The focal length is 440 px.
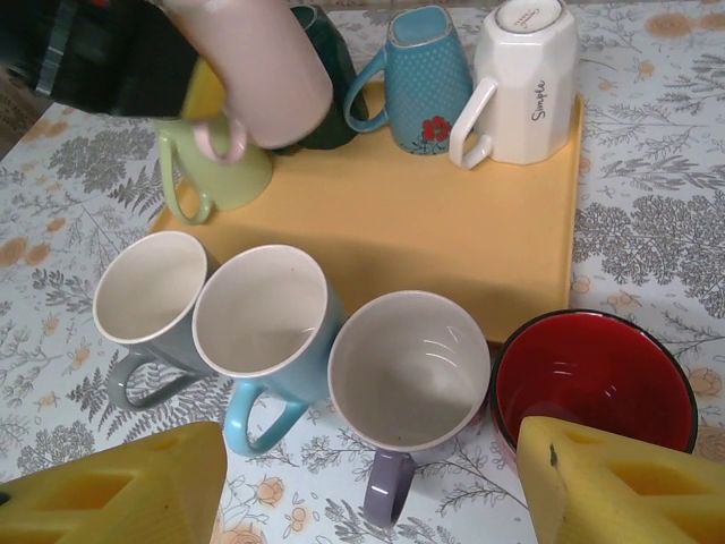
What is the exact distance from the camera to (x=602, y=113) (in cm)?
39.7

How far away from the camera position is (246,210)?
0.433 meters

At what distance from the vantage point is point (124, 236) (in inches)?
18.03

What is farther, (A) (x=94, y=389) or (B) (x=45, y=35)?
(A) (x=94, y=389)

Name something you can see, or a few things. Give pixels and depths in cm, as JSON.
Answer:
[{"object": "tray", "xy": [431, 227], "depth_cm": 37.4}, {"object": "pale green mug", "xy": [227, 172], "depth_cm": 40.3}, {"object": "white mug", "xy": [521, 68], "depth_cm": 31.3}, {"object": "pink mug", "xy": [270, 70], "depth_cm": 28.0}, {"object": "purple mug", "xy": [408, 368], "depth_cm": 30.4}, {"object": "blue mug", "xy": [425, 81], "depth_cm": 35.5}]

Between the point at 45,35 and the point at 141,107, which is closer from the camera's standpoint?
the point at 45,35

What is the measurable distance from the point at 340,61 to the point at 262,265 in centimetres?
21.6

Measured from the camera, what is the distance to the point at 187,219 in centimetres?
42.1

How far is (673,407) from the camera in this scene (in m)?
0.206

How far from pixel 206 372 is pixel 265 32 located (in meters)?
0.236

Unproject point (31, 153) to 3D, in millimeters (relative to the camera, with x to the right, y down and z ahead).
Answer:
(-444, -157, 580)

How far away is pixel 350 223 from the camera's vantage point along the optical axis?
0.396 metres

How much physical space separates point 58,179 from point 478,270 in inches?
20.28

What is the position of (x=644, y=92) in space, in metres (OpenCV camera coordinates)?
(0.254, -0.163, 0.399)

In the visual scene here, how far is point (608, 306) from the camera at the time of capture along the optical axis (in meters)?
0.310

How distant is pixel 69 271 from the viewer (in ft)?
1.479

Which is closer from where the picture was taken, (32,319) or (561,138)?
(561,138)

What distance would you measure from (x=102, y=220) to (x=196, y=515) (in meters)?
0.486
